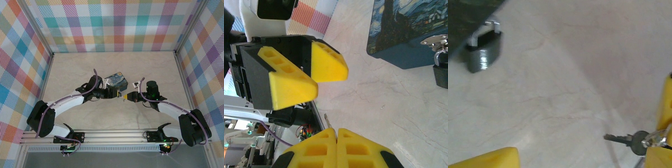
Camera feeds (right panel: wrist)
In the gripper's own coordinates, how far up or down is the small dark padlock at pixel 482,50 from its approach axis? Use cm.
up by 1.6
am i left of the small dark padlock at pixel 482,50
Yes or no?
no
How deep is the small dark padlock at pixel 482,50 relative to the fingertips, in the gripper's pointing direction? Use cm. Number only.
9.0
